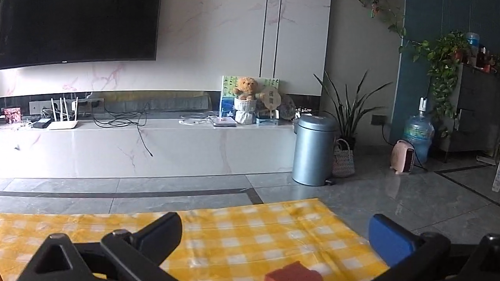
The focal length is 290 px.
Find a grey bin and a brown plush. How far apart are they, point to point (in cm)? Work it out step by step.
Grey bin: at (316, 132), depth ≈ 165.4 cm
Brown plush: at (247, 85), depth ≈ 180.2 cm
Offset across the image ≈ 51.2 cm
Depth offset = 180.2 - 165.4 = 14.8 cm
Total distance = sqrt(offset across the image^2 + depth offset^2) = sqrt(51.2^2 + 14.8^2) = 53.3 cm
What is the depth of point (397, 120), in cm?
245.4
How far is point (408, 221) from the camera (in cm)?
138.1
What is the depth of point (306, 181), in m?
1.743
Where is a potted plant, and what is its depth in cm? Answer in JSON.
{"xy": [348, 112], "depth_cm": 204.4}
